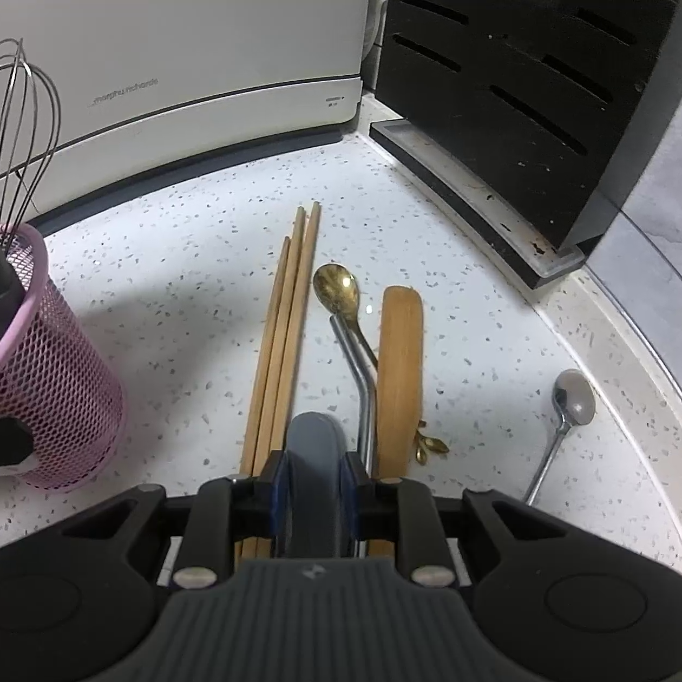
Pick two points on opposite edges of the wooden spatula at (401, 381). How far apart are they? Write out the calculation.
Real span ~ 2.4 cm
Edge pixels: (377, 381), (422, 382)
Apparent span = sqrt((422 - 377)**2 + (382 - 381)**2) = 45 px
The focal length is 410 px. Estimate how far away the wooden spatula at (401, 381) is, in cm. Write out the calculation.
Distance = focal length * real span / apparent span = 410 * 2.4 / 45 = 21.9 cm
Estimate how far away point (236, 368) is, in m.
0.213
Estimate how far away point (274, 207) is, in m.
0.279
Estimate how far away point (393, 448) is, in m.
0.189
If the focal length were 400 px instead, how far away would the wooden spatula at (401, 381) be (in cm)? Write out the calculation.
Distance = focal length * real span / apparent span = 400 * 2.4 / 45 = 21.3 cm
